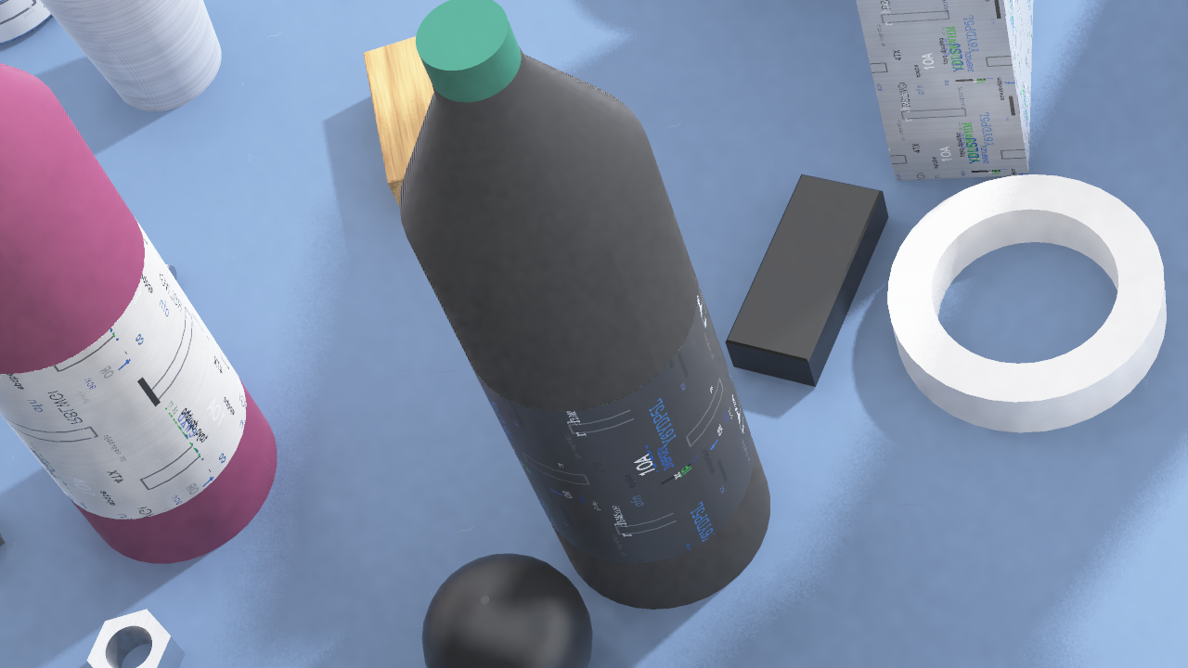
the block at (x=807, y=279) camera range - 1050 mm
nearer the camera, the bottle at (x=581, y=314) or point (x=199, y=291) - the bottle at (x=581, y=314)
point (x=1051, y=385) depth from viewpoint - 992 mm
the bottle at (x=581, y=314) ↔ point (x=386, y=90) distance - 349 mm
